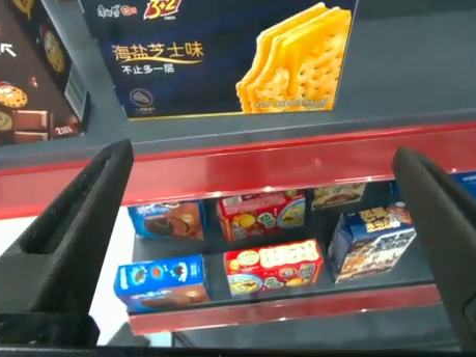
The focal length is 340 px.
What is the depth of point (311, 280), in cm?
55.5
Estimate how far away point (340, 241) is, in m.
0.50
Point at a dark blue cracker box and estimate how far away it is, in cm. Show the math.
Location: (195, 59)
Edge pixels: (101, 50), (345, 50)
Span in pixels = 345 − 101 = 244 px
Actual span ≈ 14.9 cm
Depth = focal length × actual span / span in pixels = 340 × 14.9 / 244 = 20.8 cm
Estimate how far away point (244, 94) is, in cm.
23.4
